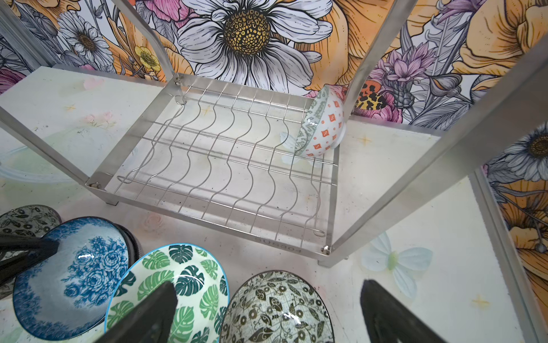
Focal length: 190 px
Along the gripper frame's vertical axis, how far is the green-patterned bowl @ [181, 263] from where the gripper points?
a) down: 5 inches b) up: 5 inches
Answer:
a
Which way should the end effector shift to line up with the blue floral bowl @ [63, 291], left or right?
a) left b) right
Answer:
a
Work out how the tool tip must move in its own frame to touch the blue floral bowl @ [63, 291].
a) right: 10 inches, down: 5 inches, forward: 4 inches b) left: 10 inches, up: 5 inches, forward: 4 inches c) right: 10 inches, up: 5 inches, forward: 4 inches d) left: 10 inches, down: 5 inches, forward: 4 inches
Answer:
d
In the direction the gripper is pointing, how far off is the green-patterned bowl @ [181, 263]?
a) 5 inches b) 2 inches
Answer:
a
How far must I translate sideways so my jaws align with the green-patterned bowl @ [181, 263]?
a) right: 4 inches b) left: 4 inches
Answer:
b
